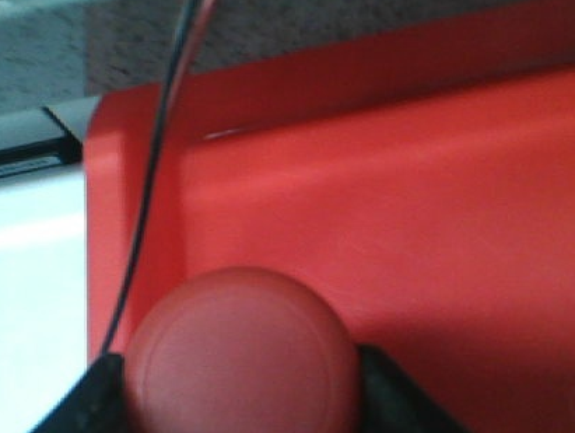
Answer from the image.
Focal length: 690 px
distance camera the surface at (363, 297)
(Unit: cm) 21.8
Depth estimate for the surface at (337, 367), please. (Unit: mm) 104
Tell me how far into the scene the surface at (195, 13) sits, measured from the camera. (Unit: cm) 15.5
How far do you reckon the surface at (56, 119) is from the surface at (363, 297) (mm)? 124
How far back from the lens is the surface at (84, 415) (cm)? 8.9
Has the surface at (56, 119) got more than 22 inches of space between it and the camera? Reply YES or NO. NO.
